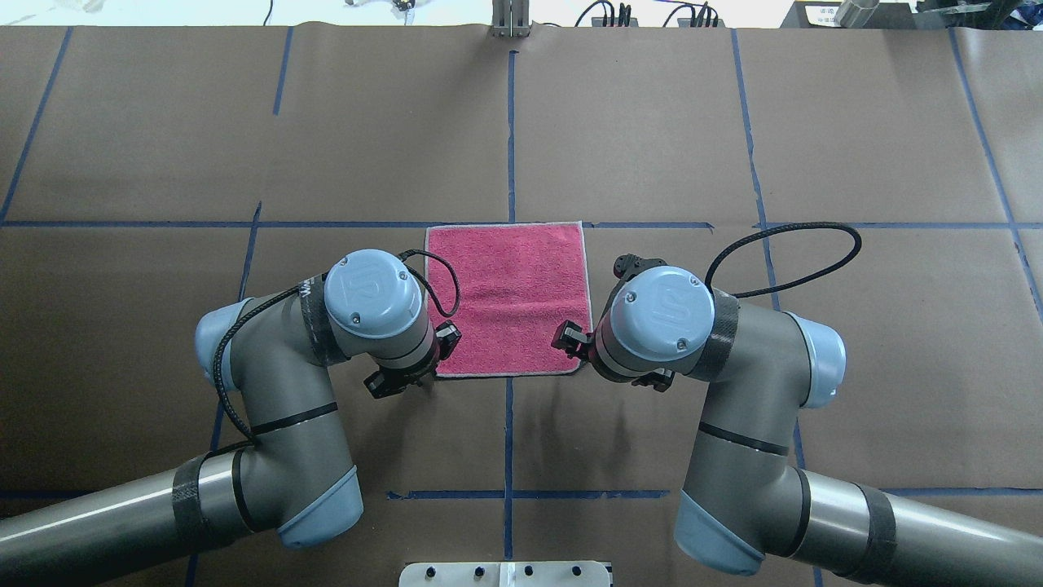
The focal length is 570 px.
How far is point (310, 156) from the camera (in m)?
0.937
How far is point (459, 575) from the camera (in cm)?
70.6
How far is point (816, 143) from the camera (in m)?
0.955
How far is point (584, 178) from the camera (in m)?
0.929
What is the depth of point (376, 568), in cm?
72.2
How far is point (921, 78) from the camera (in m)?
0.998
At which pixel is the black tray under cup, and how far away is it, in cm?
(803, 15), 110.1 cm
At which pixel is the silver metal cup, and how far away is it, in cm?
(851, 14), 107.8 cm
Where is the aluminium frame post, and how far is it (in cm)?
(509, 18), 98.9 cm
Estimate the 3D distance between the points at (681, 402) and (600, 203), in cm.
33.2
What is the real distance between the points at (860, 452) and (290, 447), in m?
0.731
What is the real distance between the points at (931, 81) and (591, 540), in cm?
96.3
